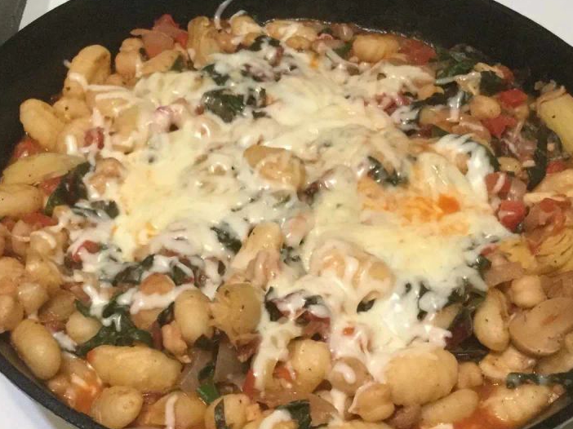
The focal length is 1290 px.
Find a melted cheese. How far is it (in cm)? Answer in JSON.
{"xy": [322, 225], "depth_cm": 54.7}
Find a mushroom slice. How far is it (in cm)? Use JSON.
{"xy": [545, 326], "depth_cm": 51.0}
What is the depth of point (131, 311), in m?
0.53
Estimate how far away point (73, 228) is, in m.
0.55
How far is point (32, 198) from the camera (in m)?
0.55
